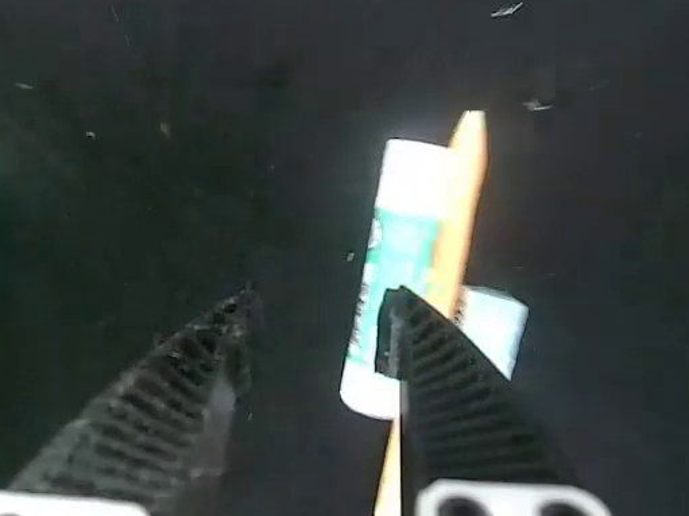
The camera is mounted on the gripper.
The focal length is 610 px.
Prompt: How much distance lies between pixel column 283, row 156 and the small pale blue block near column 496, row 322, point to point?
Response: I get 8.0 cm.

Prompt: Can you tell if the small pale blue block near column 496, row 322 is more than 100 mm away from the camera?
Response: Yes

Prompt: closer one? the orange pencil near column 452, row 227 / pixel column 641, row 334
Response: The orange pencil near column 452, row 227, I think.

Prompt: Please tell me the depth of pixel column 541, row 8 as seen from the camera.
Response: 18.5 cm, roughly.

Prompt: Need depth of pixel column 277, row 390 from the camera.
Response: 19.7 cm.

